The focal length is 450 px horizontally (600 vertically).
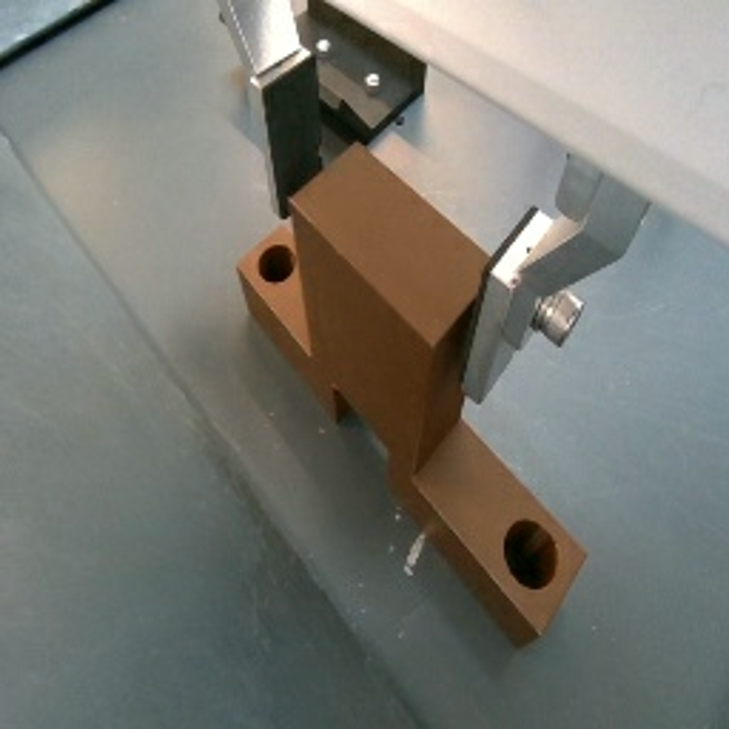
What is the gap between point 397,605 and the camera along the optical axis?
0.185 m

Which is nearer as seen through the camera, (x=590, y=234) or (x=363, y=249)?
(x=590, y=234)

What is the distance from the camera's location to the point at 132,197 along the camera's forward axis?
28.8 cm

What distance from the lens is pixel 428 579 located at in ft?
0.618

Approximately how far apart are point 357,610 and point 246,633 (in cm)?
5.2

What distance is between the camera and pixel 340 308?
148mm

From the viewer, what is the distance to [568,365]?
0.227 meters

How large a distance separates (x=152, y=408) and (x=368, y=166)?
125 millimetres

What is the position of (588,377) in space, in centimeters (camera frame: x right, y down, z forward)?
(11.8, 0.5, 22.4)

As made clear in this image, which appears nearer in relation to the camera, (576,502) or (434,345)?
(434,345)

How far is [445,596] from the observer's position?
186 millimetres

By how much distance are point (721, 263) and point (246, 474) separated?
0.905ft

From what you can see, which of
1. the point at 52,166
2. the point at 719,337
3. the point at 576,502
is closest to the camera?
the point at 576,502

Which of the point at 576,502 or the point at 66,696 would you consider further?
the point at 576,502

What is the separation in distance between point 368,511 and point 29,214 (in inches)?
9.10

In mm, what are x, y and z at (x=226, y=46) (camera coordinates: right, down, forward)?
(-105, -191, 354)

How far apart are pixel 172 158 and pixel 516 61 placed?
289mm

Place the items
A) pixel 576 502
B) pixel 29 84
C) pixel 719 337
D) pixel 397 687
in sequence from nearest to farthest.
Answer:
pixel 397 687 → pixel 576 502 → pixel 719 337 → pixel 29 84

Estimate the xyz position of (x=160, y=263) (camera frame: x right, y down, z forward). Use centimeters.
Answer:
(-11.7, -4.5, 26.5)

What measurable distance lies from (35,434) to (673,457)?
0.268 meters

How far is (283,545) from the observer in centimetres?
18.6

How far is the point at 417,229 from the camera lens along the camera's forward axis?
0.440 ft

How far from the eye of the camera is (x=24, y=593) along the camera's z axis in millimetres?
122
